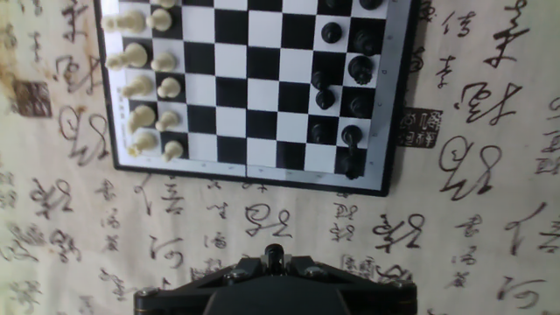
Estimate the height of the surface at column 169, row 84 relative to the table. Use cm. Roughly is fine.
2
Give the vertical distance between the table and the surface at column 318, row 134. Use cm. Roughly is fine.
3
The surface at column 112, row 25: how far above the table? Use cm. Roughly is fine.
5
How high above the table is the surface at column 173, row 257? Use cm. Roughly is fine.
0
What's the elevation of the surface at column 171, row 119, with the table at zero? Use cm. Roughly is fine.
2
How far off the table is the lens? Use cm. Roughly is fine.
29
